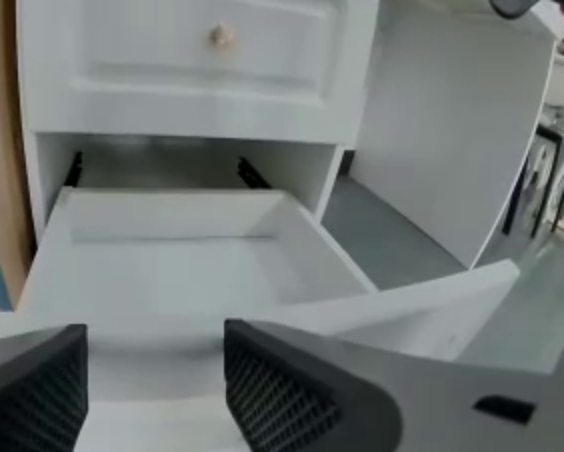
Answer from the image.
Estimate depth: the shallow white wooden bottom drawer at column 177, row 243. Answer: Looks like 0.426 metres.
